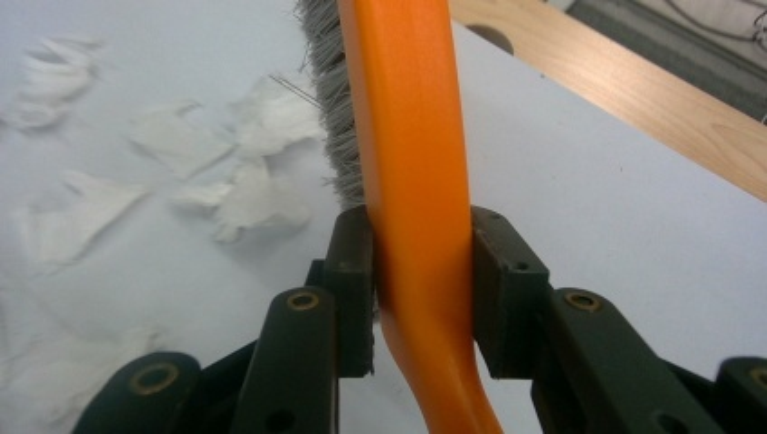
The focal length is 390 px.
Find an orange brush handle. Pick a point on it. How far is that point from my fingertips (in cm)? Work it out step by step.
Where the fingertips would meet: at (413, 246), depth ≈ 11.2 cm
Orange brush handle: at (416, 170), depth ≈ 8.5 cm
Forward = object depth − fingertip depth = 8.5 − 11.2 = -2.7 cm
Right of the fingertips ≈ -0.1 cm
Down from the fingertips ≈ -1.8 cm
Total distance = √(forward² + right² + down²) = √((-2.7)² + (-0.1)² + (-1.8)²) = 3.2 cm
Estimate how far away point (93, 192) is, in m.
0.20
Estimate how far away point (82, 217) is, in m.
0.20
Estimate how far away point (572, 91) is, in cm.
27.3
